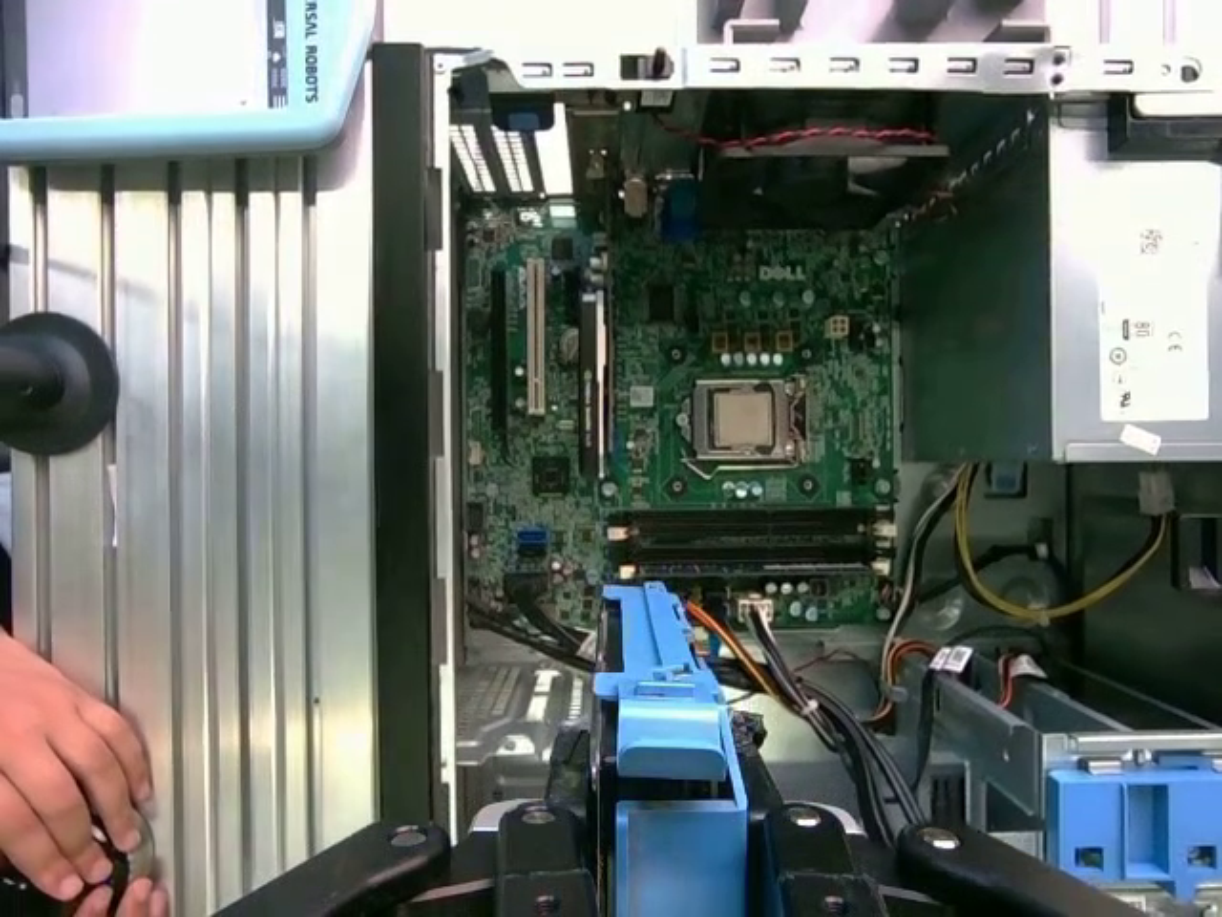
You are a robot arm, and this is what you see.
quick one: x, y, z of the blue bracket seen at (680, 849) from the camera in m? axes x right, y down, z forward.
[0.011, 0.060, 0.120]
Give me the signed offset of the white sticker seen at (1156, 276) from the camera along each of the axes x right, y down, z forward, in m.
[0.213, -0.075, 0.291]
